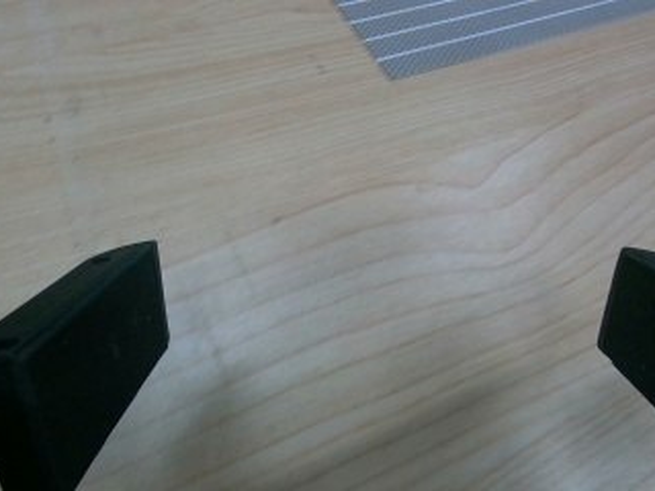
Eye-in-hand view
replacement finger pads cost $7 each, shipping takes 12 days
Please estimate how far the striped mat at pixel (504, 31) lies from the spot at pixel (95, 123). Round it.
Answer:
Roughly 7 inches
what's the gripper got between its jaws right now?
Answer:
nothing, it's empty
Let me know the depth of the striped mat at pixel (504, 31). Round it.
Answer:
Roughly 7 inches
How far does the camera sit from the spot at pixel (138, 406)? Round it.
Answer:
Roughly 4 inches
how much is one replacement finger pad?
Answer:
$7
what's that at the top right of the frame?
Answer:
grey mat with white stripes
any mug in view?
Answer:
no, no mug
